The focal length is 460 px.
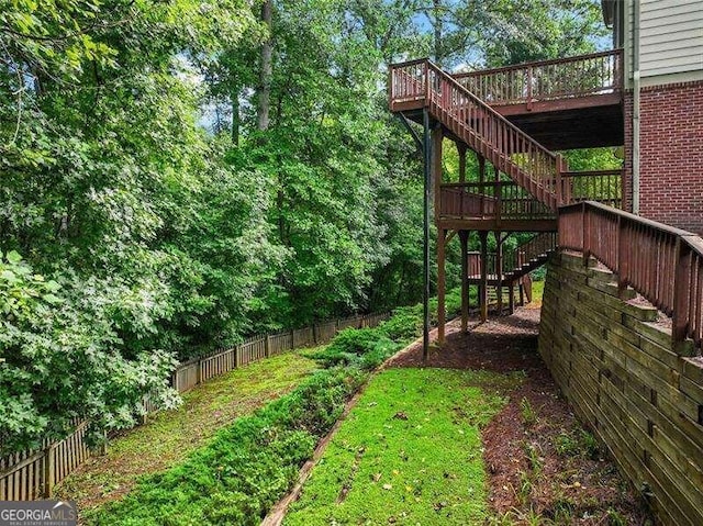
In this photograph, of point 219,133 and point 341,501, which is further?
point 219,133

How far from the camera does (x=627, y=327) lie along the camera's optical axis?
14.5ft

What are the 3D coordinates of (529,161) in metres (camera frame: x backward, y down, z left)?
(-8.23, -1.82, -3.21)

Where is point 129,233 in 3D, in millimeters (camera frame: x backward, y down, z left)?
(-5938, -385, 2888)

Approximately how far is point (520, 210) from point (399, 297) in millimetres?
12637

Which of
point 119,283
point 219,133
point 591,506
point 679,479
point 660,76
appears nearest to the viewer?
point 679,479

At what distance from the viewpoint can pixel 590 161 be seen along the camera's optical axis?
2125cm

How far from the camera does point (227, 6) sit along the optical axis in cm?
887

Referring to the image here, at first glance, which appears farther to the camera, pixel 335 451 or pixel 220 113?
pixel 220 113

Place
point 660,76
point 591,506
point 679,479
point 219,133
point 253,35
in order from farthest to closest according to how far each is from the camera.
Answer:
point 219,133 → point 253,35 → point 660,76 → point 591,506 → point 679,479

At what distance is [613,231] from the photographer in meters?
4.95

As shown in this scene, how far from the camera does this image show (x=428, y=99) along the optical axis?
927cm

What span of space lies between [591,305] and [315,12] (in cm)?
1391

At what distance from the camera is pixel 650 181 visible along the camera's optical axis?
8.47m

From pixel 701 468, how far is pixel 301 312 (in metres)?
14.3

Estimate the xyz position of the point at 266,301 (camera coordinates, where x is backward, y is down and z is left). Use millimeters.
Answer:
(-14422, 1213, 2685)

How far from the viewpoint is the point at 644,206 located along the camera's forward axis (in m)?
8.47

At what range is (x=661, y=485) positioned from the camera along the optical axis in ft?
11.7

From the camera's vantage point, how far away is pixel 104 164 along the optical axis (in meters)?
5.57

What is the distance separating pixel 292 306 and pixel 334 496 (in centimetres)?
1101

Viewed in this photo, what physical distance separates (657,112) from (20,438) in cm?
1074

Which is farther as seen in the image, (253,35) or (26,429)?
(253,35)

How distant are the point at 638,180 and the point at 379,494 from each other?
742 cm
